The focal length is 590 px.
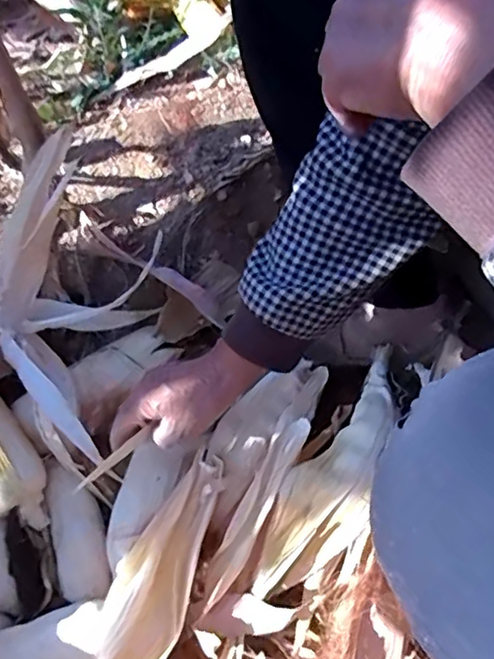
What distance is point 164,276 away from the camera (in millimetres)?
668

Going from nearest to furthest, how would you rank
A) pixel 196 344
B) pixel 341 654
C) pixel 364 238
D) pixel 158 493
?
pixel 364 238
pixel 341 654
pixel 158 493
pixel 196 344

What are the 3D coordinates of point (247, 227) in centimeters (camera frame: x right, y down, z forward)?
(0.0, -12.3, 70.5)

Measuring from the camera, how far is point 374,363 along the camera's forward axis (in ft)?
1.913

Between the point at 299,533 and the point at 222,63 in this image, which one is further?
the point at 222,63

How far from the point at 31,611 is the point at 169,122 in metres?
0.566

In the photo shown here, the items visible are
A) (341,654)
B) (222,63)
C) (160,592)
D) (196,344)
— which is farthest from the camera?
(222,63)

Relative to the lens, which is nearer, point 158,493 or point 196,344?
point 158,493

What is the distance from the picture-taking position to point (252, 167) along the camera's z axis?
2.276ft

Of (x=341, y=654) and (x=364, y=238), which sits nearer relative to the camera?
(x=364, y=238)

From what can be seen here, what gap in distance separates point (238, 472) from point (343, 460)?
11.0 centimetres

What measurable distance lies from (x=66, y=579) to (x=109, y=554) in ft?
0.155

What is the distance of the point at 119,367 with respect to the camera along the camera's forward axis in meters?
0.626

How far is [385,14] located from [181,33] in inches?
30.50

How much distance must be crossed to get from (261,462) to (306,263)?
9.10 inches

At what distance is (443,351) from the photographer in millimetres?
573

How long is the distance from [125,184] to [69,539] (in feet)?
1.339

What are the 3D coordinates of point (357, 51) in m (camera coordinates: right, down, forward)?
(0.044, -0.110, 0.229)

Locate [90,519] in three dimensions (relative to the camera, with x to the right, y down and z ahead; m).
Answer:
(-0.159, 0.193, 0.602)

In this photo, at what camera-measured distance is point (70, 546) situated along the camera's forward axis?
580mm

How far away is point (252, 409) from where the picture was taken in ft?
1.920

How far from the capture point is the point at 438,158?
194mm

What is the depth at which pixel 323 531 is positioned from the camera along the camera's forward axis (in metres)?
0.516
